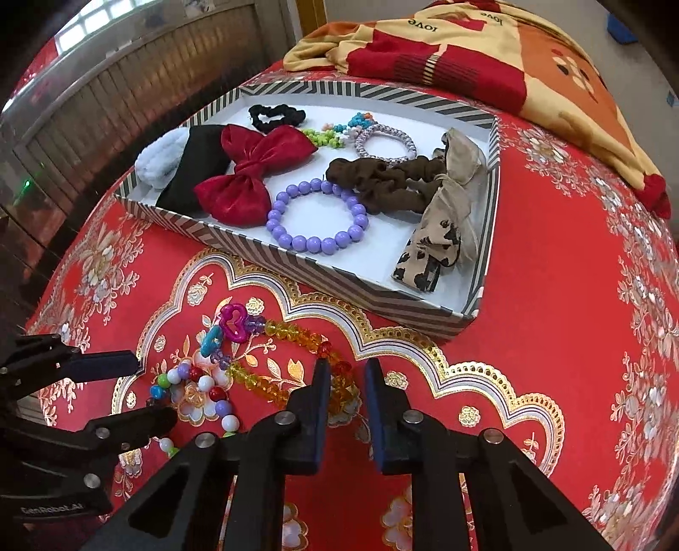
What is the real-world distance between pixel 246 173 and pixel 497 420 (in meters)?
0.236

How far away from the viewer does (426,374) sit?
12.7cm

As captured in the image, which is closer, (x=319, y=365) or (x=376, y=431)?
(x=376, y=431)

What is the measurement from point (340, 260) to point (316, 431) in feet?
0.339

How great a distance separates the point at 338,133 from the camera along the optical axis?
8.01 inches

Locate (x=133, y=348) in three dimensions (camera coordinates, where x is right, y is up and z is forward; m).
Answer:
(-0.157, -0.036, 0.148)

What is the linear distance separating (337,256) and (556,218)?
0.641 feet

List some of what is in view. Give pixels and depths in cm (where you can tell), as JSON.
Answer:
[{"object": "striped box", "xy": [297, 263], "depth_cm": 12.3}, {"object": "red bow", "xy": [255, 170], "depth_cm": 17.9}, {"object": "folded blanket", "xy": [467, 43]}, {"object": "purple bead bracelet", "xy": [316, 245]}, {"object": "amber bead bracelet", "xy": [293, 335]}]

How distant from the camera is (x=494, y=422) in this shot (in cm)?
11.1

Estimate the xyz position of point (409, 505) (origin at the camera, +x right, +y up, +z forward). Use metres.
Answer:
(0.034, -0.104, 0.099)

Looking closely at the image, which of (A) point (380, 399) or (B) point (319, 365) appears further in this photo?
(B) point (319, 365)

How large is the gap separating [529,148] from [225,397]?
14.78 inches

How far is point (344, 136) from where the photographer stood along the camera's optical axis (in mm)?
199

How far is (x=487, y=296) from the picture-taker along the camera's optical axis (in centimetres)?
14.1

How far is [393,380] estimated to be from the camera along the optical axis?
0.417 feet

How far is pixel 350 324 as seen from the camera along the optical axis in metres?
0.141

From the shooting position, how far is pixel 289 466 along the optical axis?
0.064 m

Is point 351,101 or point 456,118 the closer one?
point 456,118
